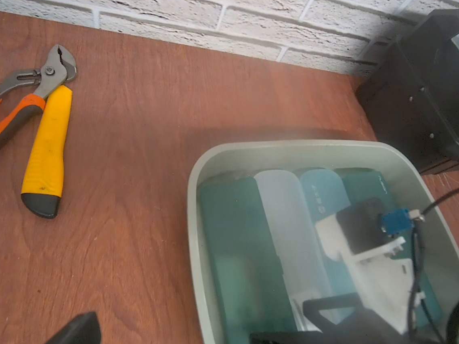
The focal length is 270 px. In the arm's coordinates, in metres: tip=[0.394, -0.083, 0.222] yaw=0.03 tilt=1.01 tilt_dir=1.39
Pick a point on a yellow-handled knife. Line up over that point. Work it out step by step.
Yellow-handled knife: pixel (42, 180)
Going straight down, the gripper lands at: (163, 324)
Gap right in the picture: about -0.135 m
Gap up in the picture: about 0.120 m
Picture right, in the arm's axes = (cos(yaw), sin(yaw)) = (cos(0.03), sin(0.03)) = (1.000, 0.030)
Picture up, in the arm's axes = (-sin(yaw), cos(yaw)) = (-0.030, 1.000)
Move = gap right * picture right + gap up * picture up = -0.135 * (1.000, 0.030) + 0.120 * (-0.030, 1.000) = (-0.139, 0.116) m
Target = tip + move = (0.394, -0.083) + (-0.139, 0.116) = (0.255, 0.033) m
Distance to move = sqrt((-0.139)^2 + 0.116^2) = 0.181 m
Lined up already (within 0.02 m)? 0.181 >= 0.02, so no
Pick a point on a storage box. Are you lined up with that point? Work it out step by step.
Storage box: pixel (239, 158)
Going straight down, the gripper lands at: (163, 324)
Gap right in the picture: about 0.068 m
Gap up in the picture: about 0.164 m
Picture right, in the arm's axes = (cos(yaw), sin(yaw)) = (cos(0.03), sin(0.03)) = (1.000, 0.030)
Picture up, in the arm's axes = (-sin(yaw), cos(yaw)) = (-0.030, 1.000)
Move = gap right * picture right + gap up * picture up = 0.068 * (1.000, 0.030) + 0.164 * (-0.030, 1.000) = (0.063, 0.166) m
Target = tip + move = (0.394, -0.083) + (0.063, 0.166) = (0.457, 0.083) m
Distance to move = sqrt(0.063^2 + 0.166^2) = 0.178 m
Lined up (within 0.02 m)? 0.178 >= 0.02, so no
